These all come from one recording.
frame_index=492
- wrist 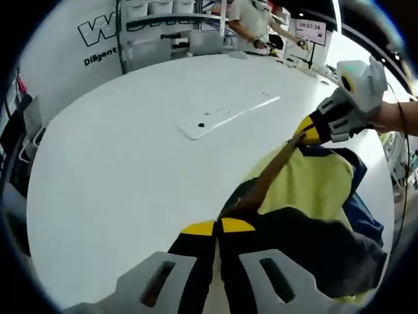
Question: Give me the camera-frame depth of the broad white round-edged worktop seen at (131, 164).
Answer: 0.170 metres.

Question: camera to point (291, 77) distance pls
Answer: 0.550 metres.

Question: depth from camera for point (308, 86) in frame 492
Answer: 0.499 metres.

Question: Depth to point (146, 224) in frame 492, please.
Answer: 0.122 metres.

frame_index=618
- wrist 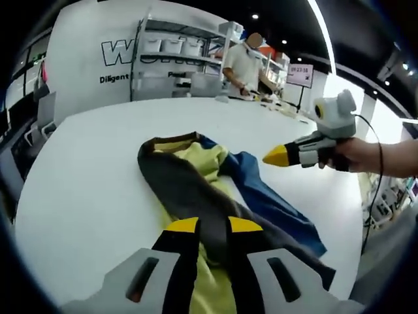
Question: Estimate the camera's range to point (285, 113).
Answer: 1.130 metres.

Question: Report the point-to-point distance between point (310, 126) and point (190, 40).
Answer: 2.711 metres.

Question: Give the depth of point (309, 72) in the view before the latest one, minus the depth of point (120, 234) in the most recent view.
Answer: 0.637 metres.

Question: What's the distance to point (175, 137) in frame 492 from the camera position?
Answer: 0.206 metres.

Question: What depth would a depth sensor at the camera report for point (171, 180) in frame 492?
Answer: 0.159 metres.

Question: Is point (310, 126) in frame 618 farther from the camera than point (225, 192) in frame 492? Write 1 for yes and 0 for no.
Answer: 1

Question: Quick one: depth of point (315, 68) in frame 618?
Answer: 3.495 metres.

